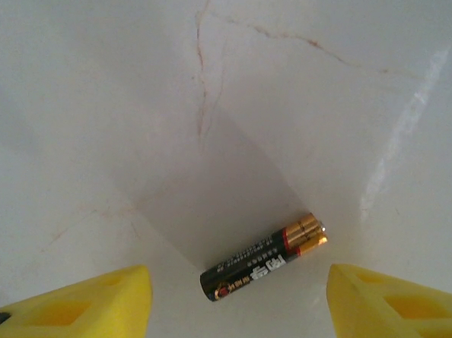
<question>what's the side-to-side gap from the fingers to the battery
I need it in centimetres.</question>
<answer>I'd say 0.4 cm right.</answer>
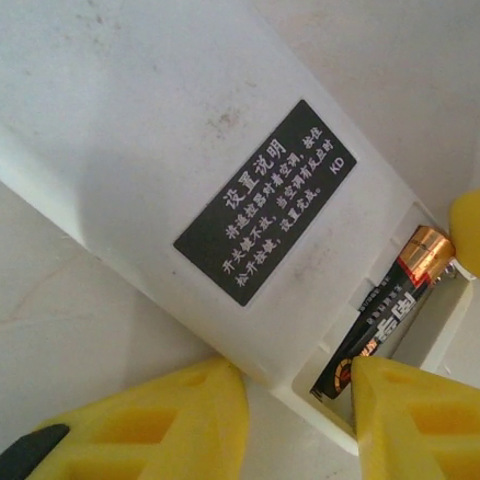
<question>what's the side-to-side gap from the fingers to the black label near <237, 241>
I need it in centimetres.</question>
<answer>I'd say 1.0 cm left.</answer>
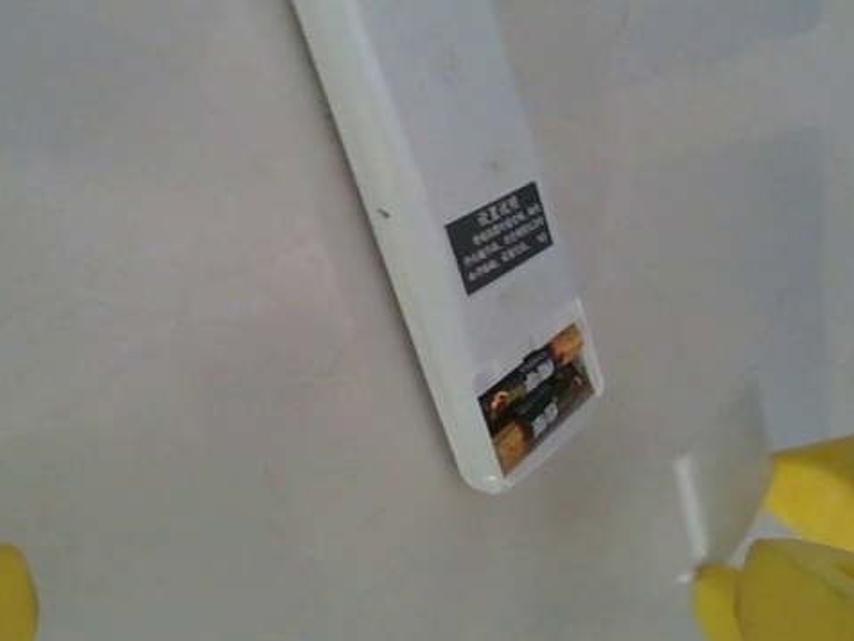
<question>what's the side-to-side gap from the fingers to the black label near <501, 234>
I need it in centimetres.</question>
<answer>I'd say 2.8 cm right.</answer>
